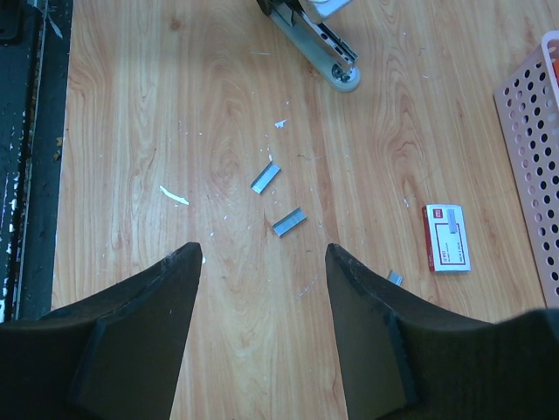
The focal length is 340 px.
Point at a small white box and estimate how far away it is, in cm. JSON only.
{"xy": [443, 219], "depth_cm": 34.8}
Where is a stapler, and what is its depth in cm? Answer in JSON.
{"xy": [338, 61], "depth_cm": 36.9}
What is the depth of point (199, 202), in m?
0.342
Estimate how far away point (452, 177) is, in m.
0.377
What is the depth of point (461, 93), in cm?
40.8
